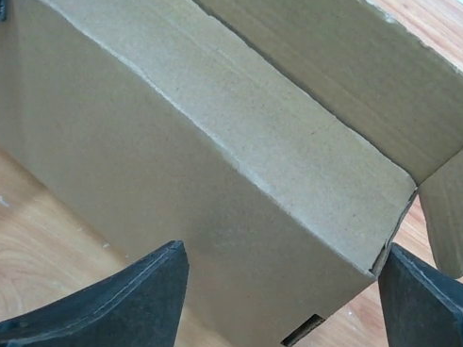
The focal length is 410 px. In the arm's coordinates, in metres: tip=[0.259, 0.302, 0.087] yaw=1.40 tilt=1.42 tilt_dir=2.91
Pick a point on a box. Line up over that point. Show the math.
Box: at (232, 114)
Going straight down, the gripper lands at: (263, 255)
Error right in the picture ≈ -0.022 m
Error up in the picture ≈ 0.033 m
Picture right, in the arm's axes = (cos(yaw), sin(yaw)) = (cos(1.40), sin(1.40)) = (0.170, 0.985)
Picture up, in the arm's axes = (-sin(yaw), cos(yaw)) = (-0.985, 0.170)
Move = error right × picture right + error up × picture up = -0.022 × (0.170, 0.985) + 0.033 × (-0.985, 0.170) = (-0.036, -0.016) m
New position = tip + move = (0.259, 0.302) + (-0.036, -0.016) = (0.223, 0.286) m
Distance to move = √((-0.036)² + (-0.016)²) = 0.039 m
Lined up before moving (within 0.02 m)? 0.039 ≥ 0.02, so no
